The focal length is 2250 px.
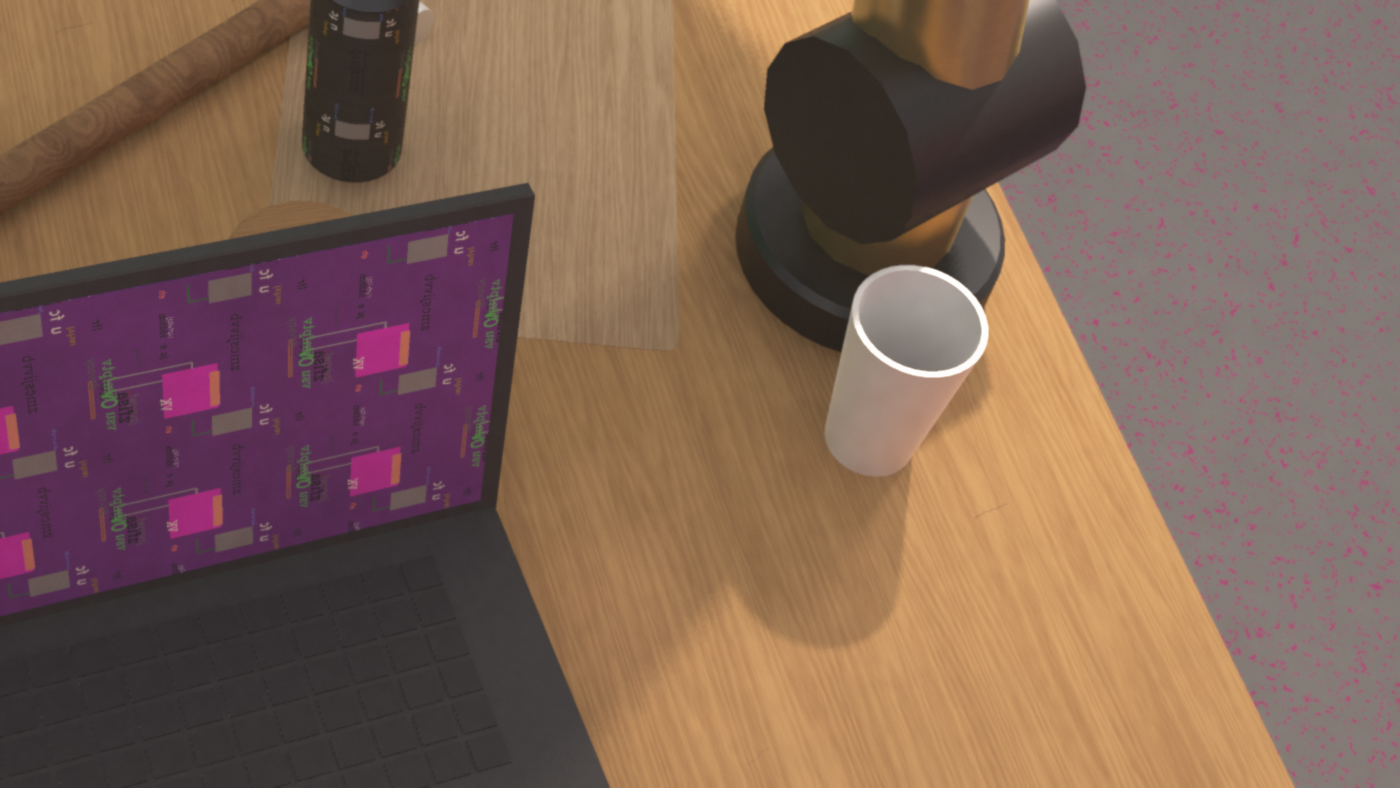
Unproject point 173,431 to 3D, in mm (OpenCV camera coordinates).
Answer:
(-220, 16, 938)

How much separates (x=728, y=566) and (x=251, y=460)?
9.68 inches

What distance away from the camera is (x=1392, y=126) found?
2.442 meters

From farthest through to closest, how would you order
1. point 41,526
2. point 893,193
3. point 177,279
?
point 893,193 → point 41,526 → point 177,279

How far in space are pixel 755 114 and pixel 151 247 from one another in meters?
0.347

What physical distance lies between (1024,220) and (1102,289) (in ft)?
0.351

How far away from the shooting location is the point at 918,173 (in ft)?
3.468

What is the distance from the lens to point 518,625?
1038mm

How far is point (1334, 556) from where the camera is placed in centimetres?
208.5

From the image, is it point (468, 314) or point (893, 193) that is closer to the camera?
point (468, 314)

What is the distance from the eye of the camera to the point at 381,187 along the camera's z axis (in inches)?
46.82

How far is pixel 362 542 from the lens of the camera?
3.439ft

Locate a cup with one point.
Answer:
(887,392)

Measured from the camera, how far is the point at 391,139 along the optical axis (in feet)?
3.835

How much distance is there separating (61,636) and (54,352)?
173 millimetres

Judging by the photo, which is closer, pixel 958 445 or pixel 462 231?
pixel 462 231

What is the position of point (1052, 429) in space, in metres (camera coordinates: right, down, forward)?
(0.185, 0.019, 1.179)

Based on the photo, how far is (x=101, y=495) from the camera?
3.117ft
